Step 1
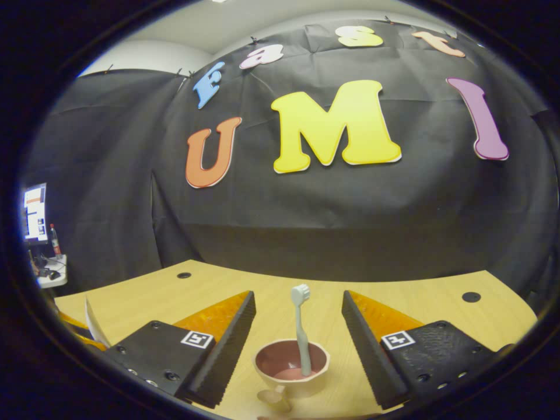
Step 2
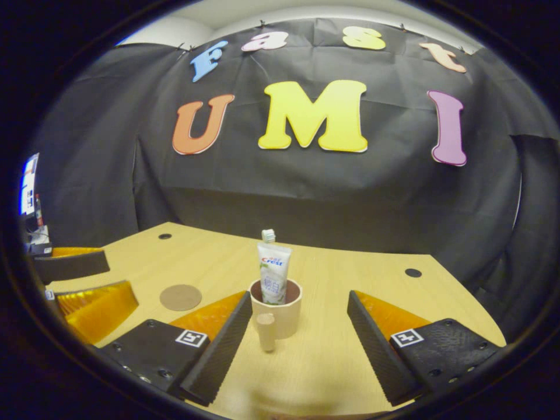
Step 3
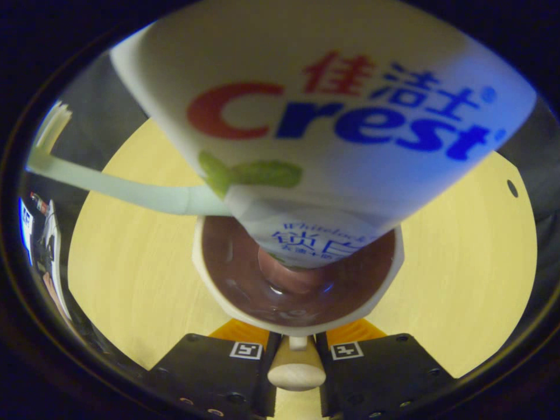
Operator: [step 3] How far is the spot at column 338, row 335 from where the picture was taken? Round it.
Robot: approximately 6 centimetres
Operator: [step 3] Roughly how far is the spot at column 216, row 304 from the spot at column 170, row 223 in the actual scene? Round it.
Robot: approximately 15 centimetres
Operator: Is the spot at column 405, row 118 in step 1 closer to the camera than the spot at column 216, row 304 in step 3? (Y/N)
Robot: N
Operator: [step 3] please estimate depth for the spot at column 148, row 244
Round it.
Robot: approximately 25 centimetres
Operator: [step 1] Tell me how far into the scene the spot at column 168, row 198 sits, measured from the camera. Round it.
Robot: approximately 78 centimetres
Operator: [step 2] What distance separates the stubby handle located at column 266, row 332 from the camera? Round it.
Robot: approximately 18 centimetres
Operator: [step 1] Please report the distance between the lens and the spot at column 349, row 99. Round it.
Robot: approximately 42 centimetres
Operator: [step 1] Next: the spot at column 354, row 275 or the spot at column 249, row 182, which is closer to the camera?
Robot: the spot at column 354, row 275
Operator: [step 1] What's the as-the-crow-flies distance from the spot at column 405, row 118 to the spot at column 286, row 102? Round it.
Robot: approximately 38 centimetres
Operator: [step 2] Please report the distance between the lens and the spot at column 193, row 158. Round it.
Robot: approximately 69 centimetres
